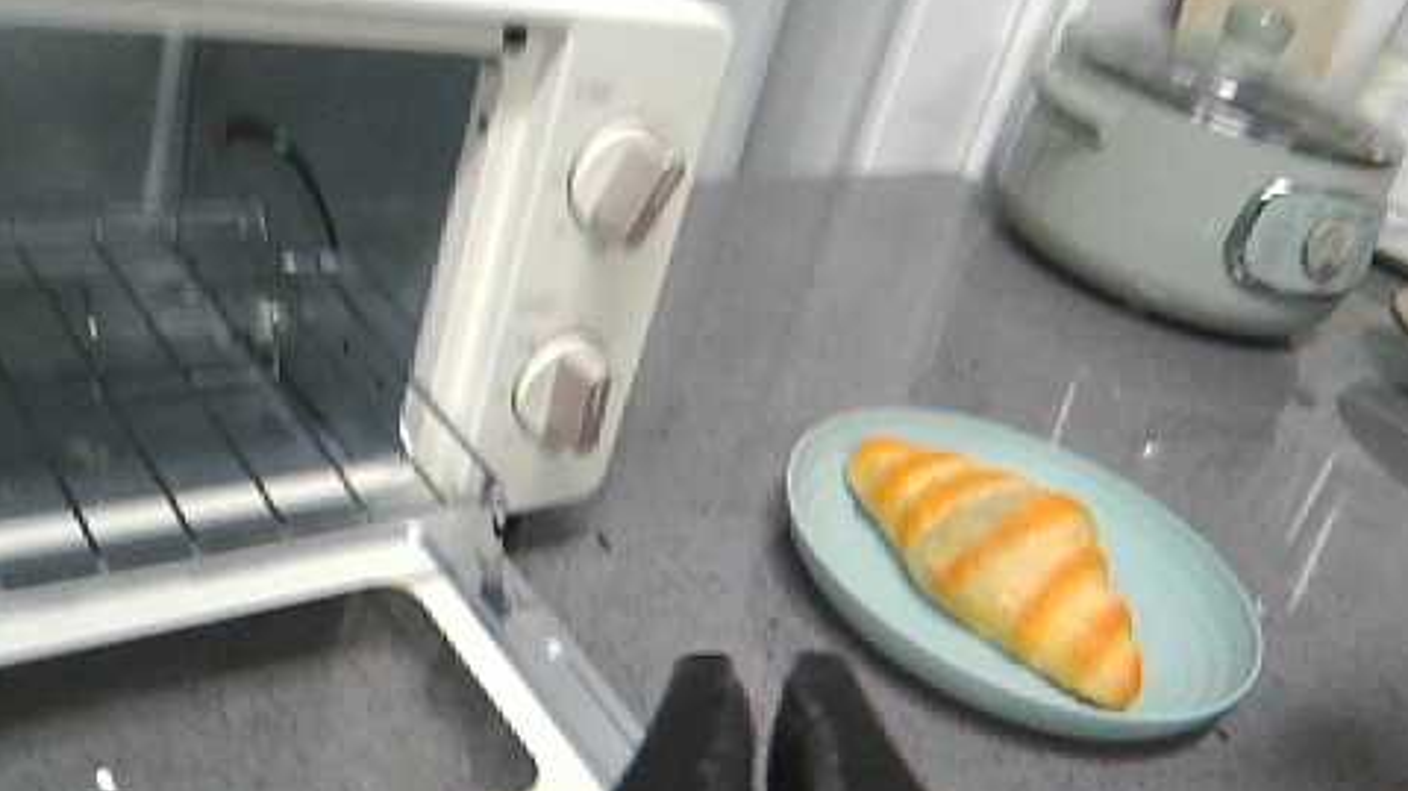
[INFO] real length of the bread: 5.4 in
[INFO] distance camera to the pale blue plate: 23.2 in
[INFO] the cream toaster oven depth: 20.6 in
[INFO] point-to-point distance the pale blue plate @ [1194, 618]–the cream toaster oven @ [260, 142]: 16.1 in
